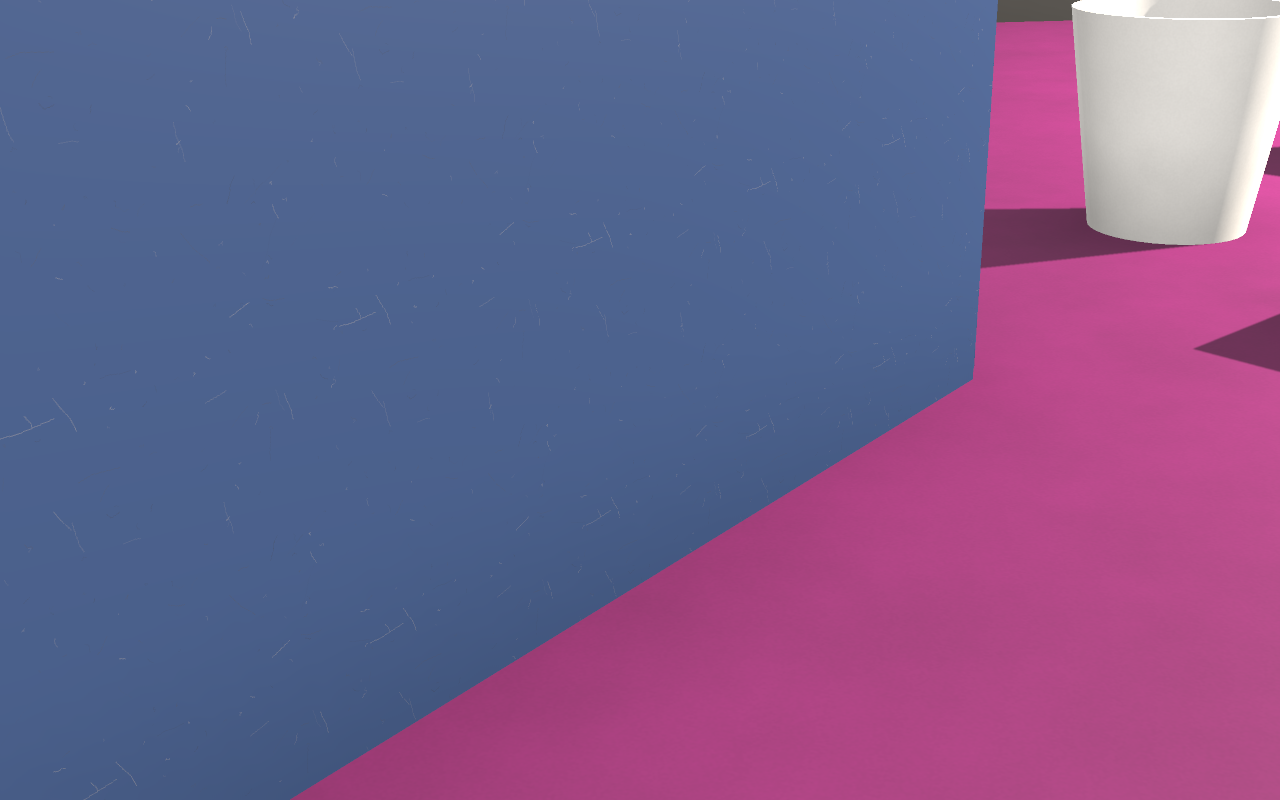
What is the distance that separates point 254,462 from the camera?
0.671ft

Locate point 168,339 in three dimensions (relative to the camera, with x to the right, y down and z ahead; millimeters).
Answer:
(-60, -8, 189)

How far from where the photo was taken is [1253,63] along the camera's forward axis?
476 millimetres

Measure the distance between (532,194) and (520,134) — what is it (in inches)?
0.40

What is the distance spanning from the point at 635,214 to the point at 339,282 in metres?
0.07

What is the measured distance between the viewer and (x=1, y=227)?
0.553ft

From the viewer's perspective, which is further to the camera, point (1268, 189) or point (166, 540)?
point (1268, 189)

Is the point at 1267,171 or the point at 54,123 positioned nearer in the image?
the point at 54,123

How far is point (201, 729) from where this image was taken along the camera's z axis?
207 millimetres

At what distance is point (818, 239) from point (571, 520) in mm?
88

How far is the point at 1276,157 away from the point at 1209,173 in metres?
0.17

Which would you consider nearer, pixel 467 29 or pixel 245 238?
pixel 245 238

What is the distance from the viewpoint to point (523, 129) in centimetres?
23.3

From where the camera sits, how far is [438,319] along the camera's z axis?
0.23m

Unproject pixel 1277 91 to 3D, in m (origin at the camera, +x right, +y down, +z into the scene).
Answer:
(0.210, -0.102, 0.488)

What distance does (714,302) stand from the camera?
285 mm

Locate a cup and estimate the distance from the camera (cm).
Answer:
(1175,114), 48.5 cm

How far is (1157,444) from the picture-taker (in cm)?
34.4
